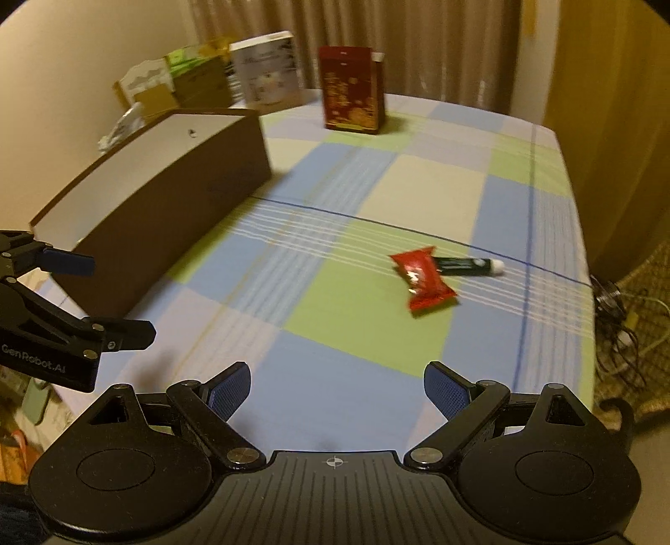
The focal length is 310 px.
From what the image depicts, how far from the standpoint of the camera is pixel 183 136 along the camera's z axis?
525mm

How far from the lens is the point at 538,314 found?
0.281m

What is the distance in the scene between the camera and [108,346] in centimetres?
14.3

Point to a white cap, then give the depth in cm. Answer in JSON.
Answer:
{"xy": [498, 267], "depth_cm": 30.9}

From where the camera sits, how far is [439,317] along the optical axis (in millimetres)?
296

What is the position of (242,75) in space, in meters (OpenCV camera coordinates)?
(-0.198, -0.476, 0.554)

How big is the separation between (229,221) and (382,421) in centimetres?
33.2

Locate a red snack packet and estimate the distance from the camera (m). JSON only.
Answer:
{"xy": [422, 278], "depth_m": 0.295}

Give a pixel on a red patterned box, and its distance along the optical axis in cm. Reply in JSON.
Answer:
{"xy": [353, 90], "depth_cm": 46.6}

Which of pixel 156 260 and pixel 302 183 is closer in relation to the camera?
pixel 156 260

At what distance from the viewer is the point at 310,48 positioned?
1271mm

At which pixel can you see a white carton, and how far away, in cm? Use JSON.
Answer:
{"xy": [268, 69], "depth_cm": 55.9}

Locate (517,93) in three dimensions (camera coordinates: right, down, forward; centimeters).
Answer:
(78.8, -84.0, 96.4)

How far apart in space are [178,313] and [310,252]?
172mm

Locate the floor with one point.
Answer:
[653, 362]

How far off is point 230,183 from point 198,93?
1.143 metres

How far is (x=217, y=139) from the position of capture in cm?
35.2

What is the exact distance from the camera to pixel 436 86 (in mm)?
1270

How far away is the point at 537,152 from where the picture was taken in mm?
461

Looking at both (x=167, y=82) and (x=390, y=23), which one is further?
(x=390, y=23)

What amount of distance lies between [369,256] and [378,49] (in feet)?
4.744

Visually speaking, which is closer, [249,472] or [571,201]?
[249,472]
